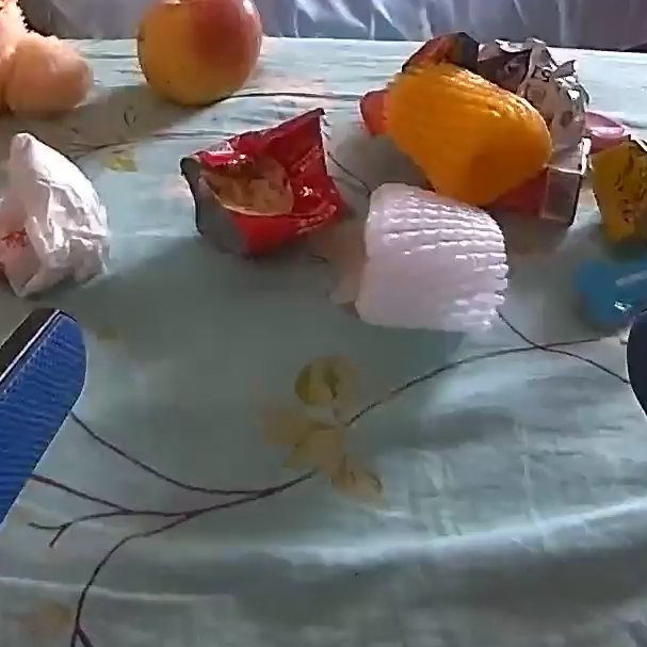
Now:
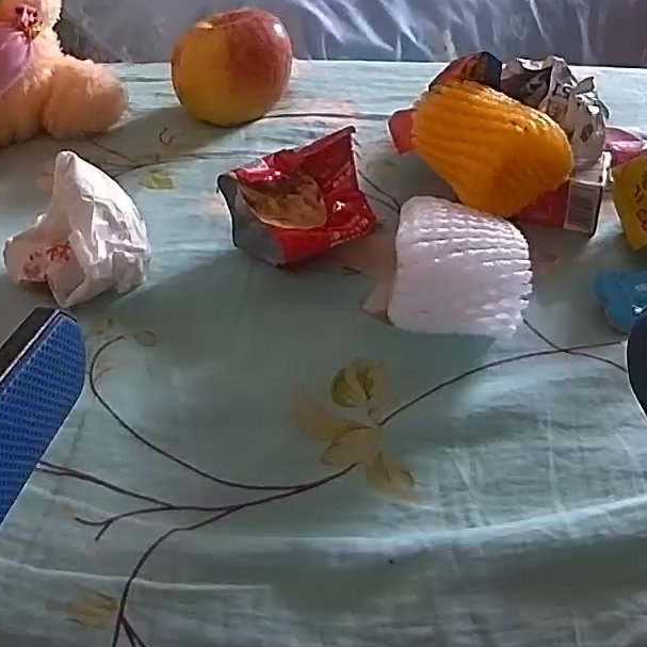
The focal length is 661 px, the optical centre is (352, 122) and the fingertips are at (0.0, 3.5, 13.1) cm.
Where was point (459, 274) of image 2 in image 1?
[432, 267]
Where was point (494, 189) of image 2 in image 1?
[469, 176]
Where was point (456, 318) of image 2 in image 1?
[427, 313]
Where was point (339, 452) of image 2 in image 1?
[303, 454]
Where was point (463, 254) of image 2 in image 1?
[435, 246]
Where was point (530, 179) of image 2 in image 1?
[507, 166]
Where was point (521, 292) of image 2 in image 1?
[496, 287]
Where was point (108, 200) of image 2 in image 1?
[65, 185]
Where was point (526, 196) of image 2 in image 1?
[502, 184]
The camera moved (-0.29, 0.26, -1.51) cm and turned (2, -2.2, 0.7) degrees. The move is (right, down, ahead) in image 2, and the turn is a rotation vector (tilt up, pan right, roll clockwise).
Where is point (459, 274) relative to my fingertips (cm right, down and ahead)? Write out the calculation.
Same point in image 1: (432, 267)
Lens distortion: small
Corrected for the turn = (432, 267) rotated by (-2, 2.2, -0.7) degrees = (461, 291)
Parallax in y = 291 − 274 = 17 px
Pixels from centre = 291 − 122 = 169 px
Depth = (focal length × move down − pixels from centre × move ahead) ÷ parallax = (661 × 0.26 − 169 × (-1.51)) ÷ 17 = (171.86 − (-255.19)) ÷ 17 = 427.05 ÷ 17 = 25.1 cm
Right of the camera ≈ 4.2 cm
Down from the camera ≈ 5.9 cm
Offset = (right, down, depth) − fingertips = (4.2, 5.9, 25.1) − (0.0, 3.5, 13.1) = (4.2, 2.4, 12.0) cm
If I closed now, would that point be between the fingertips? no
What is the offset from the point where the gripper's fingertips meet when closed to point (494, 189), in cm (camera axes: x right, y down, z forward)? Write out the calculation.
Same point in image 1: (469, 176)
Lens distortion: small
Corrected for the turn = (469, 176) rotated by (-2, 2.2, -0.7) degrees = (497, 198)
Parallax in y = 198 − 189 = 9 px, too small to triangulate
Estimated depth ≈ 30.6 cm
Right of the camera ≈ 6.7 cm
Down from the camera ≈ 3.2 cm
Offset = (right, down, depth) − fingertips = (6.7, 3.2, 30.6) − (0.0, 3.5, 13.1) = (6.7, -0.3, 17.5) cm
If I closed now, would that point be between the fingertips? no
